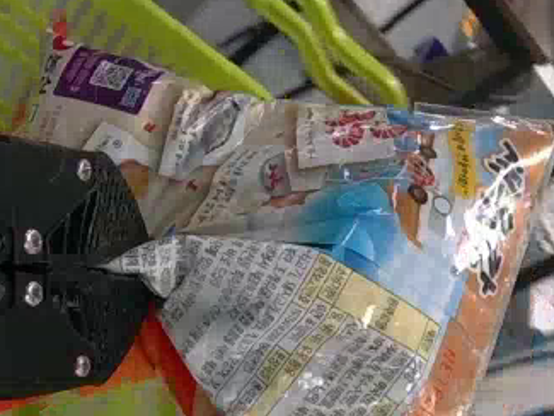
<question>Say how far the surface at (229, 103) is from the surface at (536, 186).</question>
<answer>10.5 cm</answer>
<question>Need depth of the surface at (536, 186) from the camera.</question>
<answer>22.0 cm</answer>
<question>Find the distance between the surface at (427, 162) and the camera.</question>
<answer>20.3 cm</answer>
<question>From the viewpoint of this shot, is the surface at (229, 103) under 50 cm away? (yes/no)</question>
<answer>yes</answer>
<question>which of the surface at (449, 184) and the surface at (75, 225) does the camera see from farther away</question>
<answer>the surface at (449, 184)</answer>
